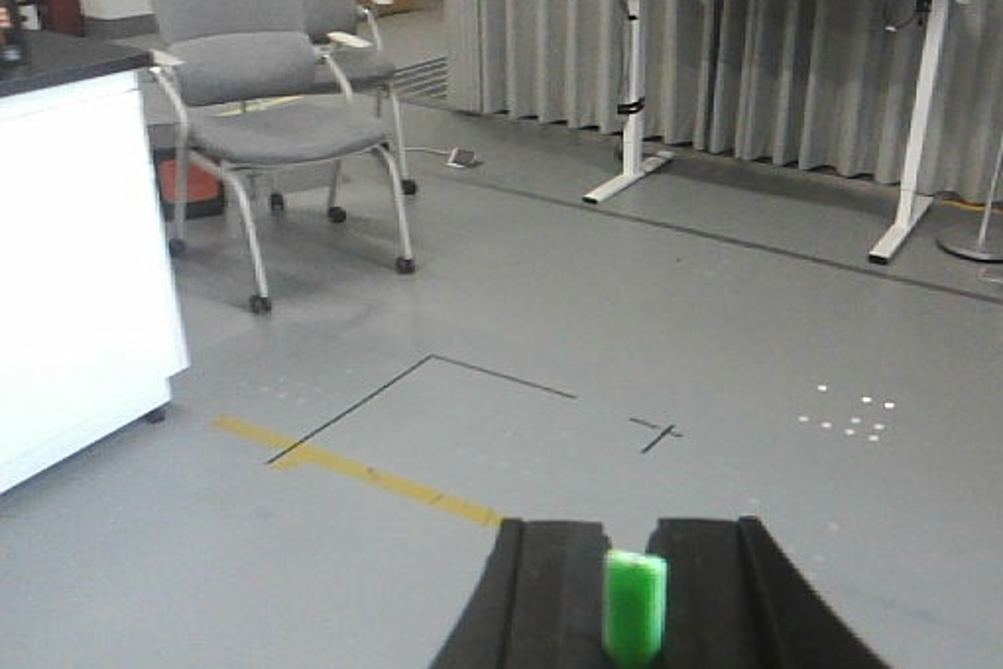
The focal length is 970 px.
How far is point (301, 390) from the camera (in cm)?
220.8
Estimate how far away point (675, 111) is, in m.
3.907
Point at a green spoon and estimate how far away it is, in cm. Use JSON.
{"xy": [636, 603], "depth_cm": 9.9}
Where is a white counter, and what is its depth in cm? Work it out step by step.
Pixel: (81, 266)
Opposite edges: (95, 40), (95, 441)
Apparent size = 441 - 40 = 401 px
Actual size ~ 77.3 cm
Distance from the camera = focal length * actual size / apparent size = 970 * 77.3 / 401 = 187.0 cm
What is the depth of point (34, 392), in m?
1.799
